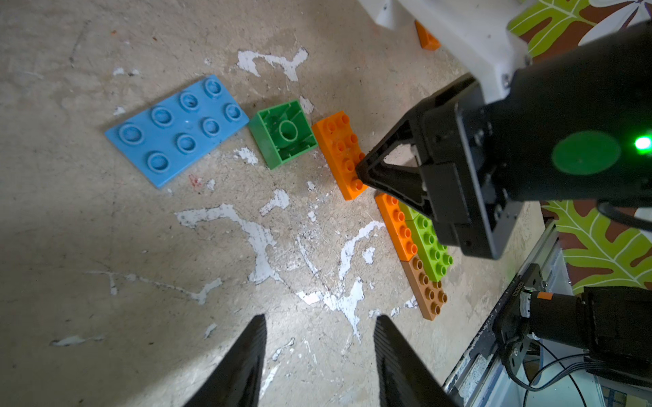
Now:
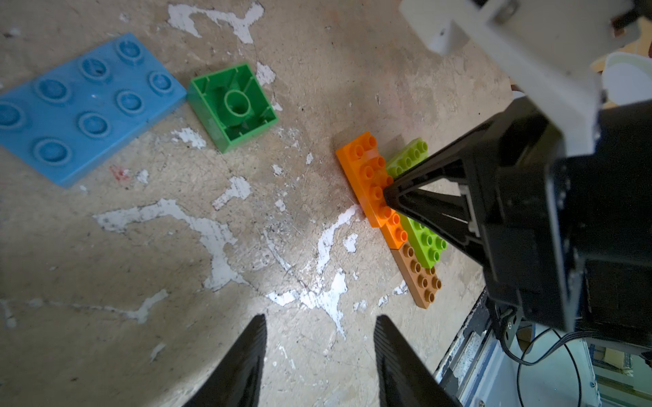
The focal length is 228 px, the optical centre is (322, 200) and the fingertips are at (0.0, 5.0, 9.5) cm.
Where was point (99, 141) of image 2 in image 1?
[188, 155]
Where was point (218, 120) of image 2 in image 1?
[273, 143]
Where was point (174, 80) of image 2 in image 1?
[241, 110]
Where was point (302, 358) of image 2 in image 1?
[323, 354]
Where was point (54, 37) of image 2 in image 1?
[161, 76]
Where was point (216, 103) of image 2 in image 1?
[270, 129]
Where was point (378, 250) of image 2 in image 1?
[392, 264]
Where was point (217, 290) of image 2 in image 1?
[259, 284]
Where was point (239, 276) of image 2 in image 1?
[276, 274]
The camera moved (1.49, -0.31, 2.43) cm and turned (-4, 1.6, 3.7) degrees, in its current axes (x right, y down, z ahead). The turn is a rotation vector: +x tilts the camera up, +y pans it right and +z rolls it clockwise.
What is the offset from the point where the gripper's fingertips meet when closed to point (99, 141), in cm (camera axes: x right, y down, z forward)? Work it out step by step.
Same point in image 1: (188, 155)
Lens distortion: small
With the camera's turn undone = (188, 155) rotated by (4, -1.6, -3.7) degrees = (174, 147)
Parallax in x = 174 - 99 = 75 px
Pixels from centre = 174 - 322 = -148 px
Depth = (focal length * move right - pixels from centre * move ahead) / parallax = (228 * 1.49 - (-148) * 2.43) / 75 = (339.72 - (-359.64)) / 75 = 699.36 / 75 = 9.3 cm
Right of the camera: about -9.1 cm
Down from the camera: about -2.2 cm
From the fingertips = (right, down, depth) - fingertips = (-9.1, -2.2, 9.3) - (0.0, 5.0, 9.5) = (-9.1, -7.2, -0.2) cm
Is that point where the fingertips would close? no
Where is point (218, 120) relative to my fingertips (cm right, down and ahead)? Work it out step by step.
Same point in image 1: (273, 143)
Lens distortion: small
With the camera's turn undone = (273, 143) rotated by (4, -1.6, -3.7) degrees = (261, 129)
Parallax in x = 261 - 218 = 43 px
Pixels from centre = 261 - 322 = -61 px
Depth = (focal length * move right - pixels from centre * move ahead) / parallax = (228 * 1.49 - (-61) * 2.43) / 43 = (339.72 - (-148.23)) / 43 = 487.95 / 43 = 11.3 cm
Right of the camera: about -5.2 cm
Down from the camera: about -3.7 cm
From the fingertips = (right, down, depth) - fingertips = (-5.2, -3.7, 11.3) - (0.0, 5.0, 9.5) = (-5.2, -8.7, 1.8) cm
Is that point where the fingertips would close? no
